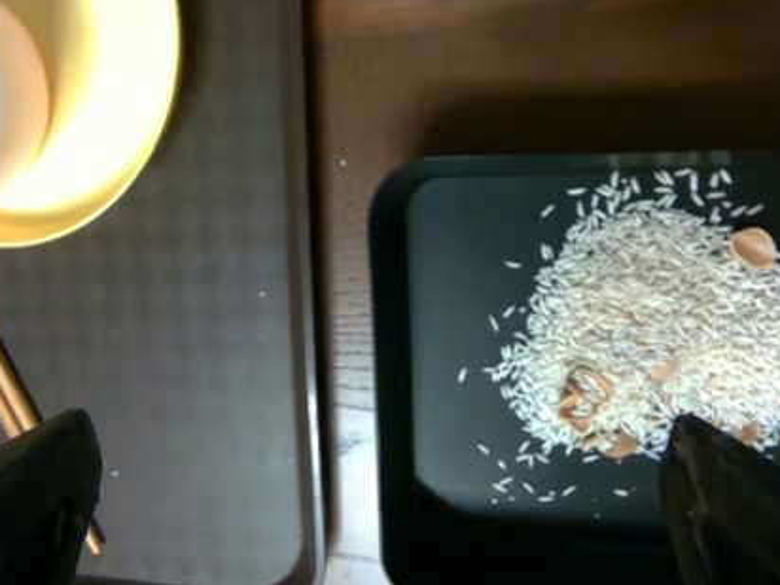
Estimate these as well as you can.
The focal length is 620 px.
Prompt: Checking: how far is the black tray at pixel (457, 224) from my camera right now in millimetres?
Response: The black tray at pixel (457, 224) lies at roughly 262 mm from the camera.

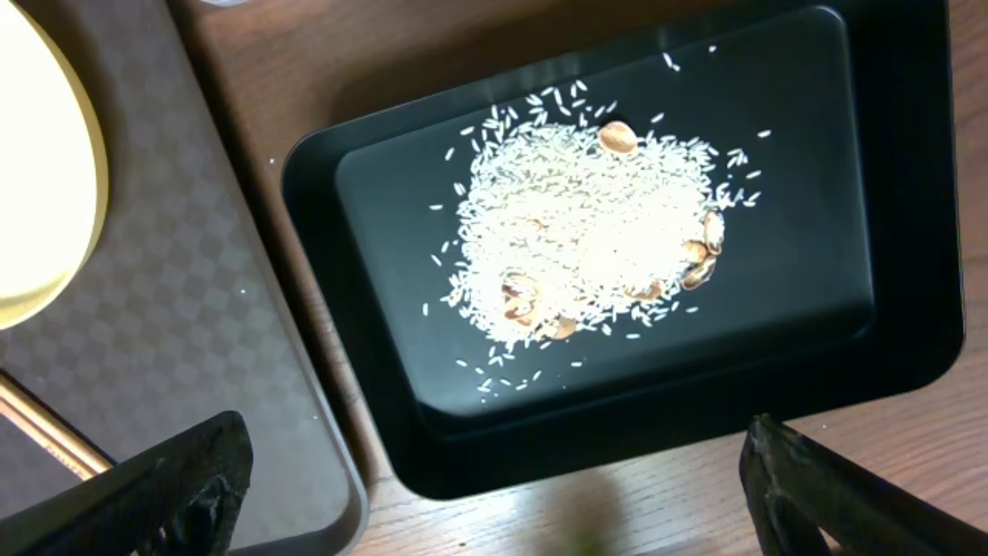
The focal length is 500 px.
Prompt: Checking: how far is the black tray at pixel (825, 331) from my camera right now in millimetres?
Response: The black tray lies at roughly 261 mm from the camera.

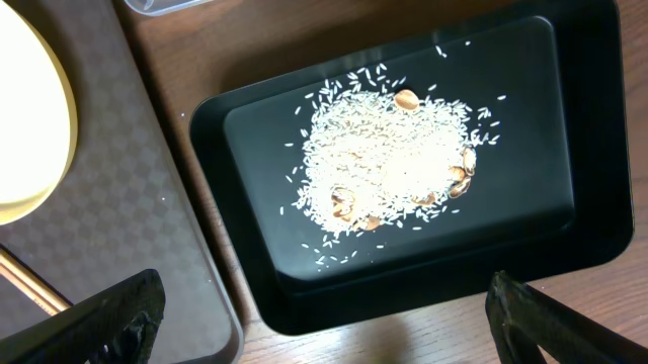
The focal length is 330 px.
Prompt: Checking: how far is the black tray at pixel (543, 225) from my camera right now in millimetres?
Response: The black tray lies at roughly 262 mm from the camera.

